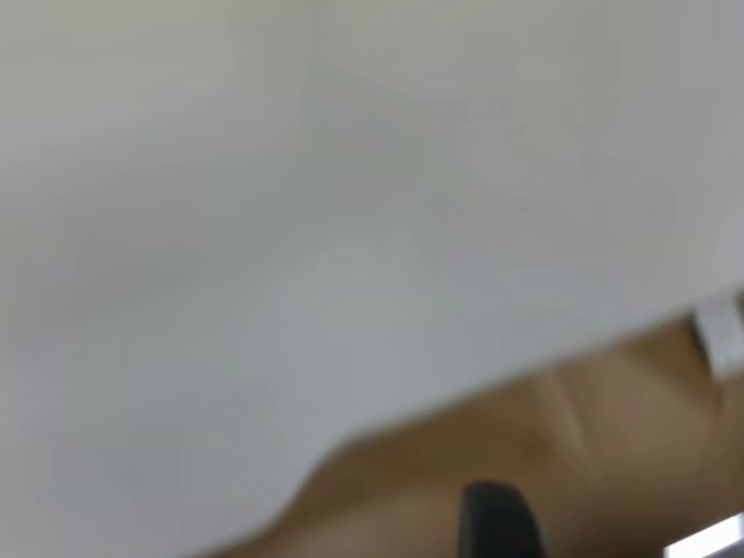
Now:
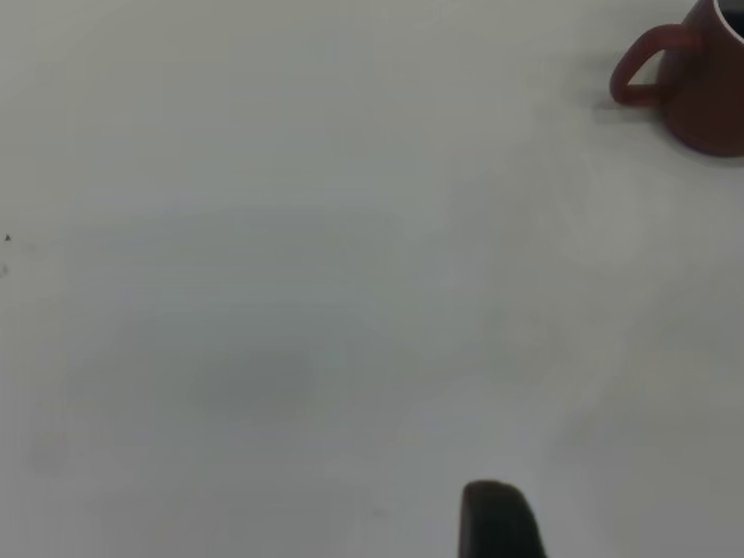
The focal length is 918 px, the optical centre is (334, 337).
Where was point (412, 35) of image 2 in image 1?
out of view
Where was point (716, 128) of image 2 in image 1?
out of view
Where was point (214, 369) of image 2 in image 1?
[34, 288]
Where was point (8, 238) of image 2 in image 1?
out of view
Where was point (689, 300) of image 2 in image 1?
[514, 66]
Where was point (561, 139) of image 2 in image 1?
out of view
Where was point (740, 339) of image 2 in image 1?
[573, 95]
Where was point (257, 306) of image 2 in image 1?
[59, 203]
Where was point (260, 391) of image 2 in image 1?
[94, 298]
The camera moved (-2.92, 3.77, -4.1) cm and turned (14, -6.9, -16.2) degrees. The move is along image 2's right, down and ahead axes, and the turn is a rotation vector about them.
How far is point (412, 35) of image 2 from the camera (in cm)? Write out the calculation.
Same point in image 1: out of view, so can't triangulate
Depth ~ 62.2 cm
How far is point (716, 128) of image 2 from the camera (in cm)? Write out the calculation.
Same point in image 1: out of view, so can't triangulate
Depth ~ 56.3 cm
